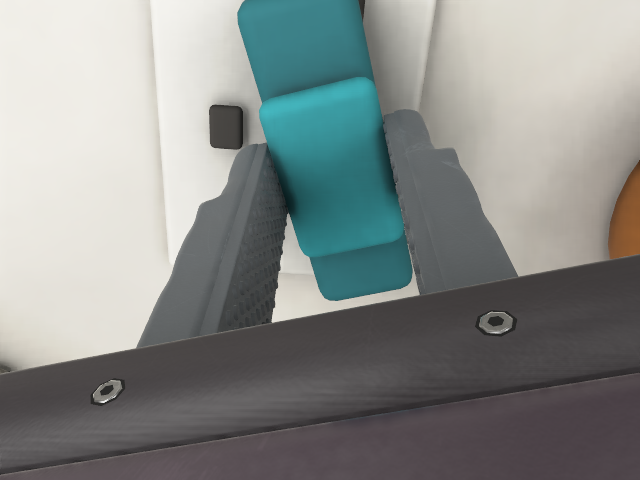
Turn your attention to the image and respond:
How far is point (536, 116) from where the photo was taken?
21.3 centimetres

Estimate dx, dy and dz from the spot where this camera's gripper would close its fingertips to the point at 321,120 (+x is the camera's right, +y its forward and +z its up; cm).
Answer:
(-0.4, -1.7, 1.0)

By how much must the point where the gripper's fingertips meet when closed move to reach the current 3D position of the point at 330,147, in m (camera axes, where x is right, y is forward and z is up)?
(-0.001, -0.013, 0.003)

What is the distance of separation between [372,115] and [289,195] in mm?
36

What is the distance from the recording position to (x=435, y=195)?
0.395 feet

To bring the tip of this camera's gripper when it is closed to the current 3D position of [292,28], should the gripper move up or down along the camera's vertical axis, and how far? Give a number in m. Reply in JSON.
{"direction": "up", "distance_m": 0.036}

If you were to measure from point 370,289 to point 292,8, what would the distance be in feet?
0.328

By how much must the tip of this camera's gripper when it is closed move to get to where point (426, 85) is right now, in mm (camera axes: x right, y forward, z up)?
(34, 24, 31)

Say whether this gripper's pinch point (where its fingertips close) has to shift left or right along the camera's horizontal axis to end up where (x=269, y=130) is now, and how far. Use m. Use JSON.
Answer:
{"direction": "left", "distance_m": 0.019}

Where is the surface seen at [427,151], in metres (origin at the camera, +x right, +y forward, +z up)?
(0.027, 0.141, 0.022)

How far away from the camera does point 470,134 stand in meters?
0.216

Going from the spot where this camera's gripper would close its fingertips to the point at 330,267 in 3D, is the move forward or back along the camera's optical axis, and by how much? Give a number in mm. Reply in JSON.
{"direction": "forward", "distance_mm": 20}

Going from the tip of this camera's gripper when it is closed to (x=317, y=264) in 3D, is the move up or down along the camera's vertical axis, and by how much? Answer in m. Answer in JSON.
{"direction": "down", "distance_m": 0.034}

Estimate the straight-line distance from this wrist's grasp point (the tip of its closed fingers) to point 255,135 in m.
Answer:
0.042

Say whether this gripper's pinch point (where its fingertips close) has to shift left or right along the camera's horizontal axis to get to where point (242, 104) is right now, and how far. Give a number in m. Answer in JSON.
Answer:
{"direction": "left", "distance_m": 0.032}

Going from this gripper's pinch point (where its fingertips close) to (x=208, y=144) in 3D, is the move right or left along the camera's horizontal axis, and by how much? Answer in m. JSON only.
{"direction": "left", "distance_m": 0.046}

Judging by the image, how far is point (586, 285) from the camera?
2.74 inches

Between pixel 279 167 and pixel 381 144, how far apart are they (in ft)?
0.105

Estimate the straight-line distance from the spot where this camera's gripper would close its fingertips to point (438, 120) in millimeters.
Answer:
54

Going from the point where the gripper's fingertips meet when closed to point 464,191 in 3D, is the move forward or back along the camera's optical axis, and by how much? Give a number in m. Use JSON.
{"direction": "back", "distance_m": 0.065}
